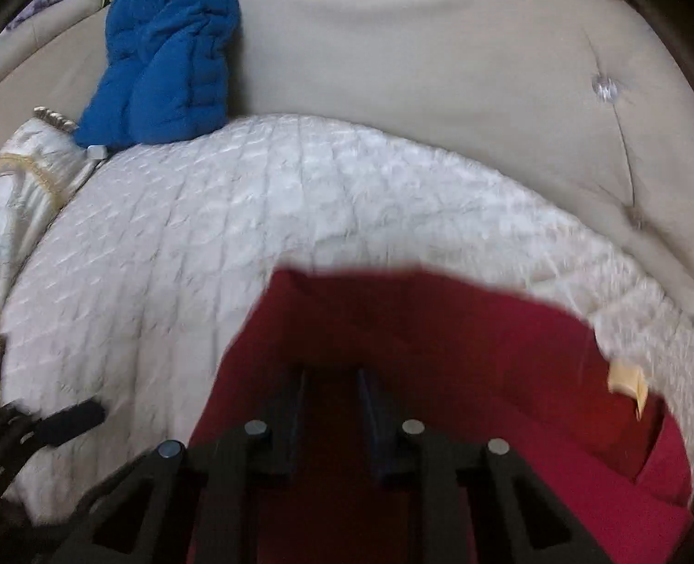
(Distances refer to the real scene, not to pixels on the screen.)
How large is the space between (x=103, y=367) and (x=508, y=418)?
0.803 feet

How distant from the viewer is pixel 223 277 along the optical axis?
0.173 metres

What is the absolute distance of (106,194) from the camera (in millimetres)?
278

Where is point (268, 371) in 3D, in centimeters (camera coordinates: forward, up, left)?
(11.4, -3.9, 3.4)

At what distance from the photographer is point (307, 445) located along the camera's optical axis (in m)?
0.097

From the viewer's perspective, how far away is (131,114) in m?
0.318

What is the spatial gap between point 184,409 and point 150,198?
0.774 feet

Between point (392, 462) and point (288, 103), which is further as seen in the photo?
point (288, 103)

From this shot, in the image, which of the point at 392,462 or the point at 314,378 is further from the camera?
the point at 314,378

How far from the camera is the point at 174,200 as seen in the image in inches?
9.12

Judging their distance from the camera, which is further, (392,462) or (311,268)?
(311,268)

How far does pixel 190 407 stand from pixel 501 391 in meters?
0.157

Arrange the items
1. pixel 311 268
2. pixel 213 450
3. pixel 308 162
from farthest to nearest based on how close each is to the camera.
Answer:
pixel 308 162 > pixel 311 268 > pixel 213 450

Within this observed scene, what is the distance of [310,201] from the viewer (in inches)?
8.21

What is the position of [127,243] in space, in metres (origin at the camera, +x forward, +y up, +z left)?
(0.206, 0.041, 0.205)

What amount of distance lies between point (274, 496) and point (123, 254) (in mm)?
237

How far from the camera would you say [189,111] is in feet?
0.941

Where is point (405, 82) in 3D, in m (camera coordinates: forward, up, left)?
(0.233, 0.206, -0.063)

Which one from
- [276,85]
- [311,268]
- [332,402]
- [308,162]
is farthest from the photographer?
[276,85]

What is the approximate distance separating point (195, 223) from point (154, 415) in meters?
0.153

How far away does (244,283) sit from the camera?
169 millimetres

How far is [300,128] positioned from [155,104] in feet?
0.769

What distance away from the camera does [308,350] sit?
121 millimetres
